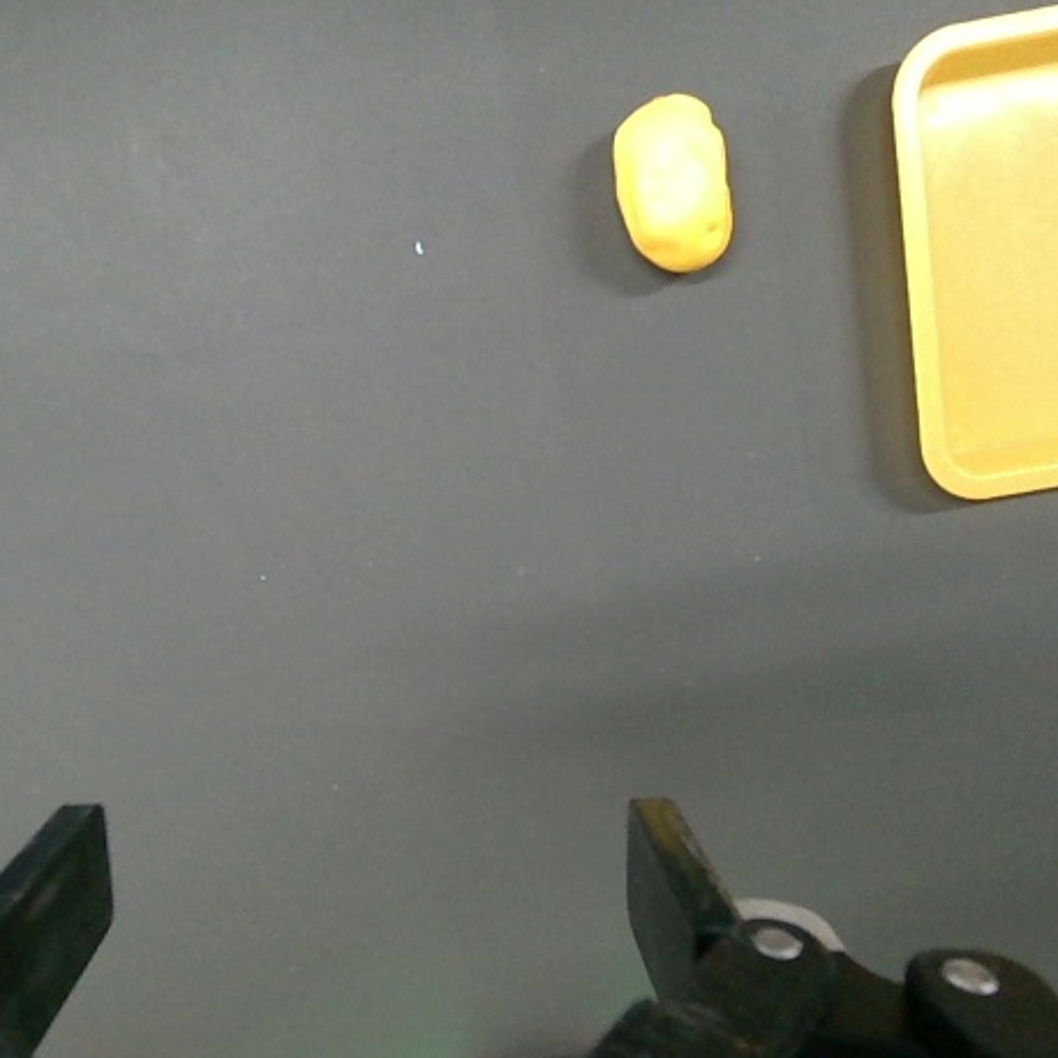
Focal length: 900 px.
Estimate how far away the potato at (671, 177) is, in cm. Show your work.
Real size ≈ 9.5 cm
Edges: (663, 94), (681, 274)
Size in pixels = √((681 − 663)² + (274 − 94)²) = 181 px
Distance = focal length × real size / size in pixels = 900 × 9.5 / 181 = 47.2 cm
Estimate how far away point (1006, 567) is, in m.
0.558
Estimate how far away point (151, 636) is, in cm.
56.3
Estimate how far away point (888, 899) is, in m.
0.596
